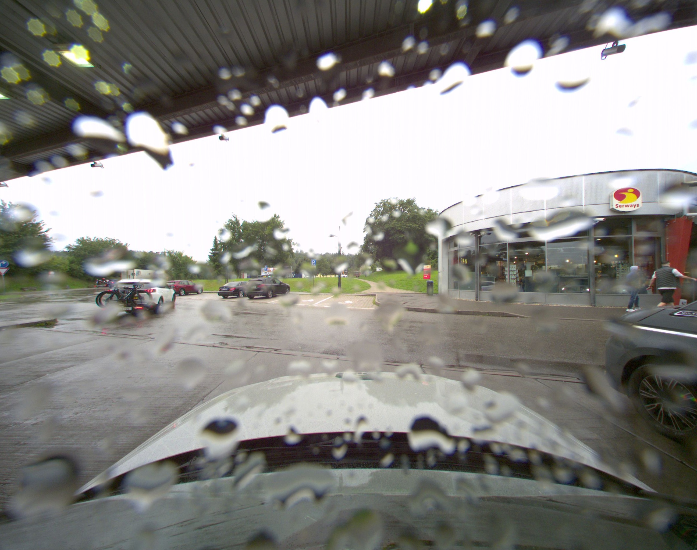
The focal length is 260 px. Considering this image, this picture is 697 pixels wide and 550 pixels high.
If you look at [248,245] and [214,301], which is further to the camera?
[248,245]

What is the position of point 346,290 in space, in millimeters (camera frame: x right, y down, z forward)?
(-666, 1570, 23988)

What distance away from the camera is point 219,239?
53029 millimetres

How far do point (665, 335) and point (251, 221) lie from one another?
53.8 m

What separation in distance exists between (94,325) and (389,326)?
1041 cm

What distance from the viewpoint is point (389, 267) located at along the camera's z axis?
50.4 m

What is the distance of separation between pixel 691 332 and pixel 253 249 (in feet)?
180

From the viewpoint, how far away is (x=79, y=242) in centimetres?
5540

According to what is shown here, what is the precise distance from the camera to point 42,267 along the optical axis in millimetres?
43326

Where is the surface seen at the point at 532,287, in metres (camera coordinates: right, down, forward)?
(8.45, 0.65, 12.30)

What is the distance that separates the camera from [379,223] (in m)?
42.2

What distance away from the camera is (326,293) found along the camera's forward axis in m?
22.5

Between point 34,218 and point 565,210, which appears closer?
point 565,210

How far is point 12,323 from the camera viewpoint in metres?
8.29

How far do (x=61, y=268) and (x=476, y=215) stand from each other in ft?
227

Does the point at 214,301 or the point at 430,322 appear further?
the point at 214,301

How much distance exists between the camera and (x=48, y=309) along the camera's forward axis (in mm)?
41465

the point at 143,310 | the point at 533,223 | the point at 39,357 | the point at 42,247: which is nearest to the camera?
the point at 39,357

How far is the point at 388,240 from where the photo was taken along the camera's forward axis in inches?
1791

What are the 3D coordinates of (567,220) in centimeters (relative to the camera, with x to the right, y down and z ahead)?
(931, -226, 1134)

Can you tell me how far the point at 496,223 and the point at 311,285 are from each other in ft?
67.2

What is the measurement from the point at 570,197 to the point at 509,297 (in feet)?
15.9

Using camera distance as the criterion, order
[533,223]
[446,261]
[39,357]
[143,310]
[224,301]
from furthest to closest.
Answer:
[224,301], [446,261], [533,223], [143,310], [39,357]
